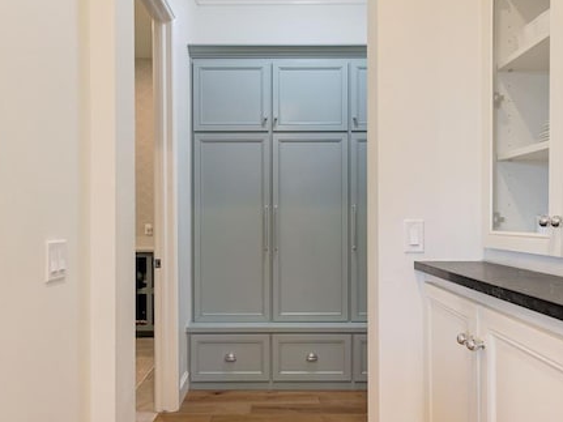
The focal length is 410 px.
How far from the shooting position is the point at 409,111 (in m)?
1.49

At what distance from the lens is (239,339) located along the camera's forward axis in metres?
2.78

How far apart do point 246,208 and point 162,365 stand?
114 cm

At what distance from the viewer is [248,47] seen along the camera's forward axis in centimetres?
287

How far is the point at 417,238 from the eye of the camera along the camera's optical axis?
1.49 meters

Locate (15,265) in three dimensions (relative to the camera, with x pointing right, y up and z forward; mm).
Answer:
(-667, -138, 1023)

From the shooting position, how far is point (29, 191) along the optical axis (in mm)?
1092

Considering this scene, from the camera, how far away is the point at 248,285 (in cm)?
285

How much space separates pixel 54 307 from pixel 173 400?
1576mm

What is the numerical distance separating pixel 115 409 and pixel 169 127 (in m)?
1.63

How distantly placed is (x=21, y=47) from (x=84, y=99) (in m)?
0.33

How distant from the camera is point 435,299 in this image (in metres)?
1.36

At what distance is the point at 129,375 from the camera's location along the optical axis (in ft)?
5.10

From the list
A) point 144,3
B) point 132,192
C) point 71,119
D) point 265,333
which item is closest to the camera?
point 71,119

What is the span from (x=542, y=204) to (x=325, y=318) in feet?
6.04

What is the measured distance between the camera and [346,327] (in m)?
2.78

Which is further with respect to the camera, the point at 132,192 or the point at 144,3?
the point at 144,3

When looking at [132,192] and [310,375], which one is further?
[310,375]

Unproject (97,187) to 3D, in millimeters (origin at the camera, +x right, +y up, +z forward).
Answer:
(-626, 79, 1398)

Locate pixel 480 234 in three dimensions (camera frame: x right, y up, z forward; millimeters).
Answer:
(718, -86, 1494)

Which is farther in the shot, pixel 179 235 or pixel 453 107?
pixel 179 235

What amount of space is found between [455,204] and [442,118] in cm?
32

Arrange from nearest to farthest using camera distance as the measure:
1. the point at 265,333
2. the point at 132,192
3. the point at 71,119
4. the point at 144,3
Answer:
the point at 71,119 < the point at 132,192 < the point at 144,3 < the point at 265,333
